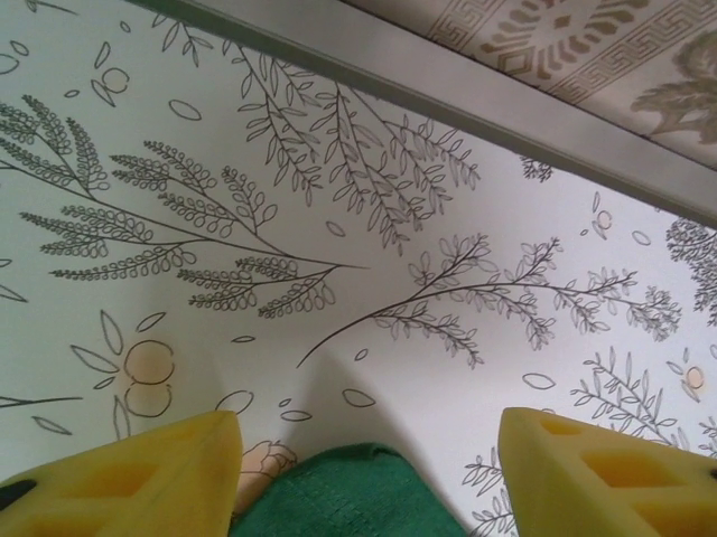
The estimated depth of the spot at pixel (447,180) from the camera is 12.8 centimeters.
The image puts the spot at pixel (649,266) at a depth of 14.8 centimeters.
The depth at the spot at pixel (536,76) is 16.1 centimeters.
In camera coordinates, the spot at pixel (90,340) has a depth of 9.7 centimeters.
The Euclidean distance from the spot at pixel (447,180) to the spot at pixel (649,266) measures 8.0 centimeters.
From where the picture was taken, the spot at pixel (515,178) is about 13.5 centimeters away.
